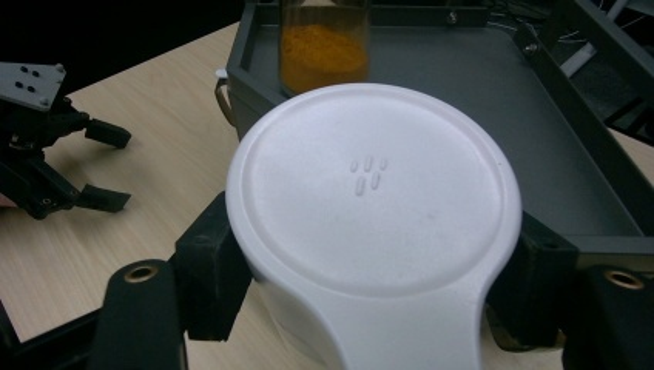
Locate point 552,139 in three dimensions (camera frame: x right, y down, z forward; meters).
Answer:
(0.178, -0.036, 0.262)

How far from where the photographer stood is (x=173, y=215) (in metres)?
0.336

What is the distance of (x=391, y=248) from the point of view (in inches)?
2.63

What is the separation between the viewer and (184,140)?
400 mm

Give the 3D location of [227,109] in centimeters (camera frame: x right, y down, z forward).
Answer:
(-9.9, -7.5, 33.5)

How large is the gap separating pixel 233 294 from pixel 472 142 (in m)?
0.067

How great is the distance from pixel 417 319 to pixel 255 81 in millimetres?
202

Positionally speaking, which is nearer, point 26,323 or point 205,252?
point 205,252

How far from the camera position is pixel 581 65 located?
1.994 m

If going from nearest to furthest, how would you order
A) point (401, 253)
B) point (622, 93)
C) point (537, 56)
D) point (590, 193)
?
point (401, 253), point (590, 193), point (537, 56), point (622, 93)

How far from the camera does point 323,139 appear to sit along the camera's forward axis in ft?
0.271

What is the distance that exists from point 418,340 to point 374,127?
0.050 m

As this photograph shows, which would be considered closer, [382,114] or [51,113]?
[382,114]

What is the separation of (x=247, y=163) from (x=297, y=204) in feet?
0.054

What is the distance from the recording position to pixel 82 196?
11.83 inches

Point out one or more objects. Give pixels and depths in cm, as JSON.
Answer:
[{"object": "white-lidded jar", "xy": [374, 191], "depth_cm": 7.5}]

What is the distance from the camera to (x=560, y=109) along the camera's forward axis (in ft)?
0.933

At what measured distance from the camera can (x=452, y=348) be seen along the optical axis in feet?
0.185
